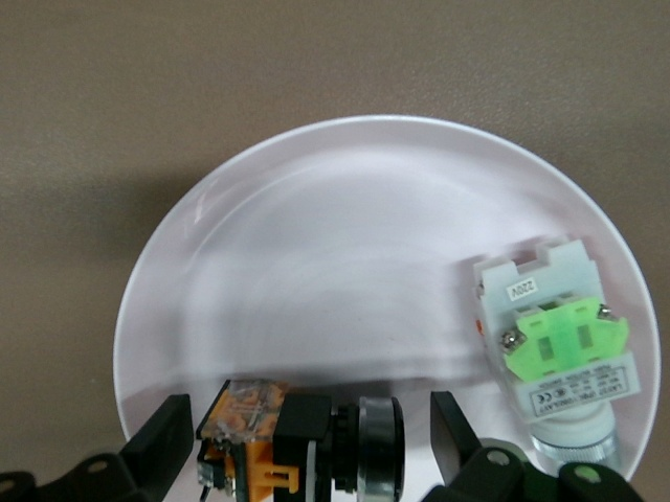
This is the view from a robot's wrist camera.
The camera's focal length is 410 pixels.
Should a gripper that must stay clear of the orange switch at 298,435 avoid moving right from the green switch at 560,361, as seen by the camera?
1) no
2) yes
1
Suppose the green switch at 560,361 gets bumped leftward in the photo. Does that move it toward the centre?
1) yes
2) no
1
